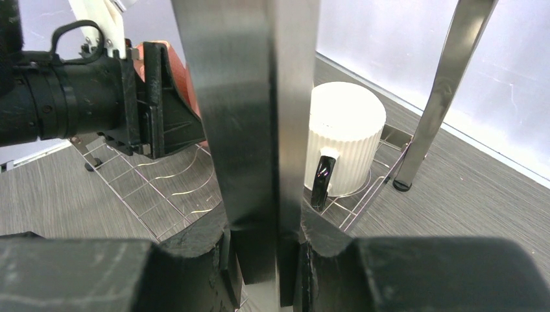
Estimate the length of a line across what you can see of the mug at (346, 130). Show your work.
True span ~ 12.1 cm
Opposite edges: (341, 195), (350, 83)
Span in pixels = sqrt((350 - 341)**2 + (195 - 83)**2) = 112 px
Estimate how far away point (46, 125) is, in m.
0.196
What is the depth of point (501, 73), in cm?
37.6
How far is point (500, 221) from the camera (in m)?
0.335
